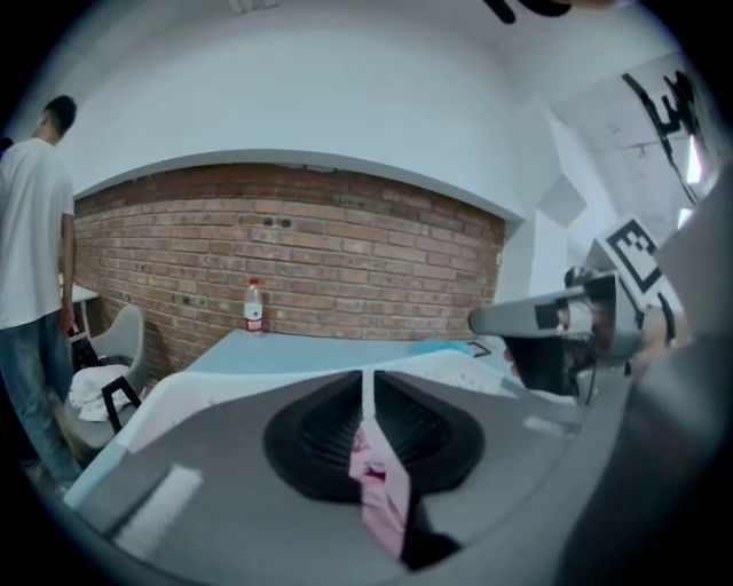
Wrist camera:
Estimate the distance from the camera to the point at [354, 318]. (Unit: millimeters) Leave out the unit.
701
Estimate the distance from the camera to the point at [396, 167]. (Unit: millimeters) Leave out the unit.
514
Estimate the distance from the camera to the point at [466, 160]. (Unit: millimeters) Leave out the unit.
552
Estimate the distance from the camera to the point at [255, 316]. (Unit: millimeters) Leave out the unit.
549
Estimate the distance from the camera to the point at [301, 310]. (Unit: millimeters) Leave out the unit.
657
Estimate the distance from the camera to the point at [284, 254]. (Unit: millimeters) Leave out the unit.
615
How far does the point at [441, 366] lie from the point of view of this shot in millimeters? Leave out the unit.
227
